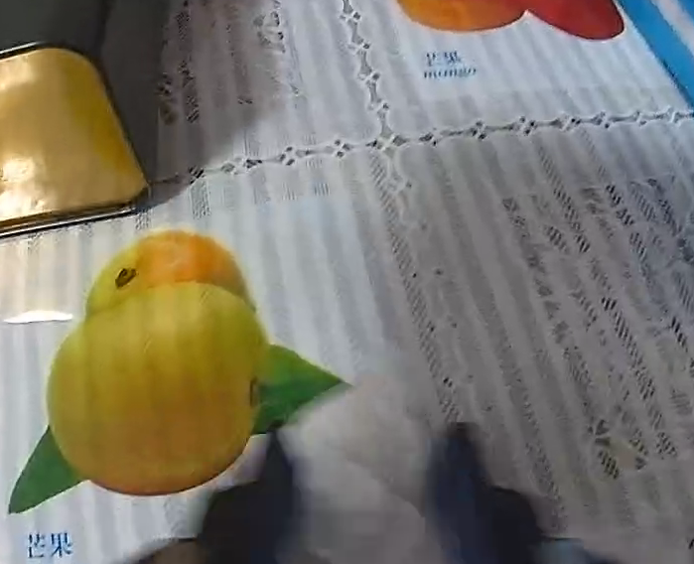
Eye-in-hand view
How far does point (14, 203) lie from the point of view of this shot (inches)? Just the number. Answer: 5
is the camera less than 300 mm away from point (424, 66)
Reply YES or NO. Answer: YES
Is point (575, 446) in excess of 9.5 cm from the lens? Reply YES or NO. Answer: YES
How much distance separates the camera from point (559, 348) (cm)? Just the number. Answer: 14
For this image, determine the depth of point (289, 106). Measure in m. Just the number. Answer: 0.17
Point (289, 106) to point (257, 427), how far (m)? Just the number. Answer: 0.09
